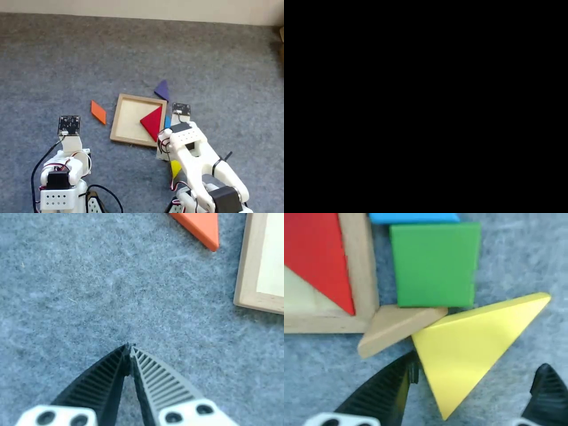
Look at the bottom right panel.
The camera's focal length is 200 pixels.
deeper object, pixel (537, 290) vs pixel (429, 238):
pixel (537, 290)
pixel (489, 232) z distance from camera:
8.7 cm
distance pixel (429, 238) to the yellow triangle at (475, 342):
5.2 cm
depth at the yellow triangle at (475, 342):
9.8 cm
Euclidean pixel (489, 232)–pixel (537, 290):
3.8 cm
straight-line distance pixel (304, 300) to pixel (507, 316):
9.7 cm
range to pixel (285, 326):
9.7 cm
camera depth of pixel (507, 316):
9.3 cm
